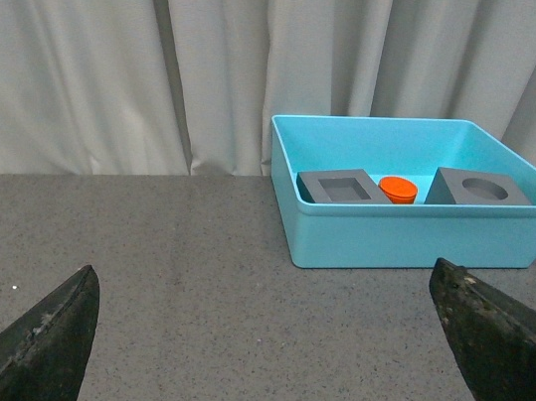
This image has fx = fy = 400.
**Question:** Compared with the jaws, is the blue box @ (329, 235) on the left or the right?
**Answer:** Right, judging by the image.

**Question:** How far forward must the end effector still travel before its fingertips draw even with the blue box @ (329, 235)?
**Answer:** I'd say 28.8 centimeters.

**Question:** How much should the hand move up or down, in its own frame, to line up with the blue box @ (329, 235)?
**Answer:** Move the gripper 18.8 centimeters down.

